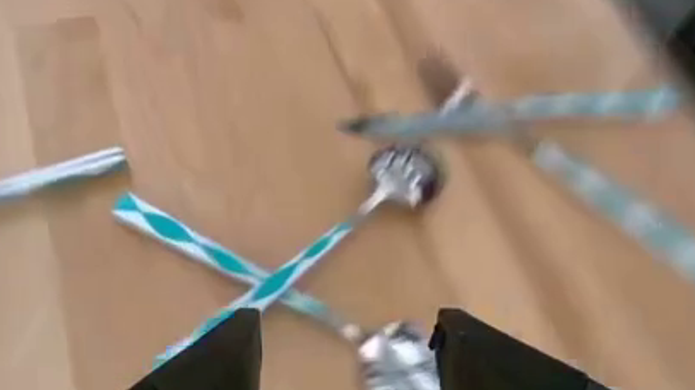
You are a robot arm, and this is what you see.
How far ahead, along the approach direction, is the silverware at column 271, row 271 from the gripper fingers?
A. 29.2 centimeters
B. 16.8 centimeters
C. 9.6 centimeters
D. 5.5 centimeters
B
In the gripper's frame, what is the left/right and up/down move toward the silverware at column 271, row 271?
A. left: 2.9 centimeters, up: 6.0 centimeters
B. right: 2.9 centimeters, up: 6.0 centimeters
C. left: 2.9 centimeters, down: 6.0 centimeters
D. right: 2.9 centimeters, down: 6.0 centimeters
C
